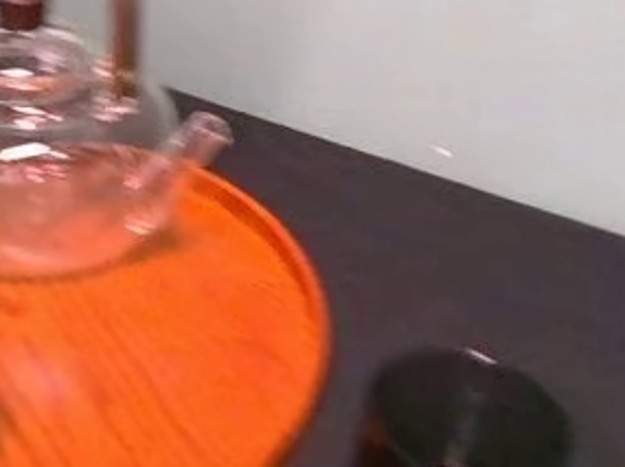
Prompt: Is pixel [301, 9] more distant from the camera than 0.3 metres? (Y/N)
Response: Y.

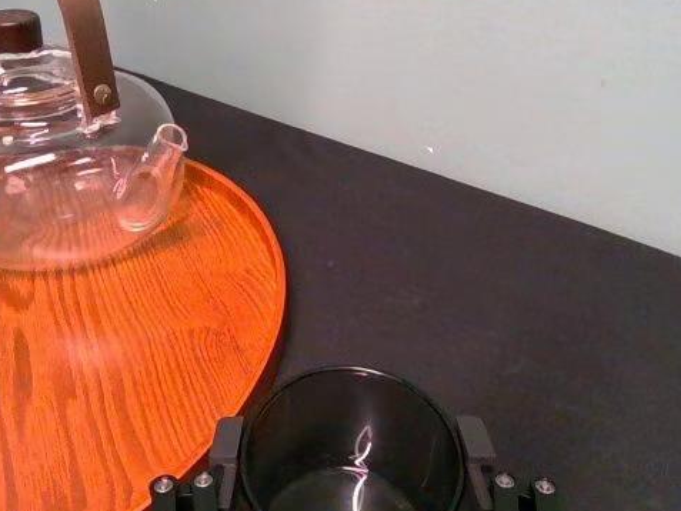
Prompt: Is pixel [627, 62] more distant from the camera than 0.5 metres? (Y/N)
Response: N.

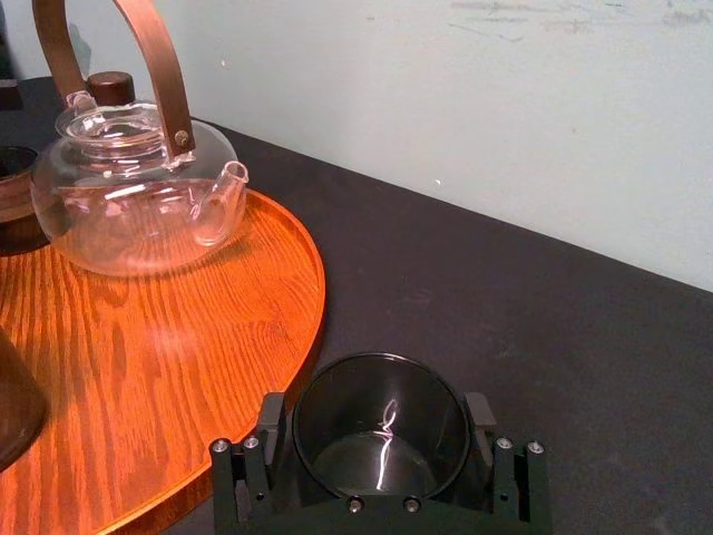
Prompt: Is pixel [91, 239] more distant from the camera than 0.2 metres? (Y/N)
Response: Y.

